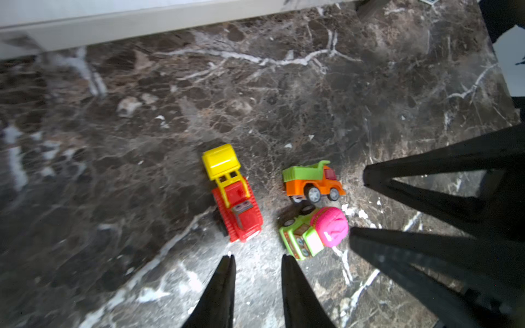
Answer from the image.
Looking at this photo, what's the depth of the red-and-yellow toy truck located at <234, 197>? [inches] Leave out the unit.
Answer:
5.3
How wide is the red-and-yellow toy truck located at <234, 197> where the fingers would close on it? [inches] Leave out the unit.
Answer:
1.1
Give an estimate of the overall length of the red-and-yellow toy truck located at <234, 197>. [inches] Leave out the unit.
Answer:
2.6
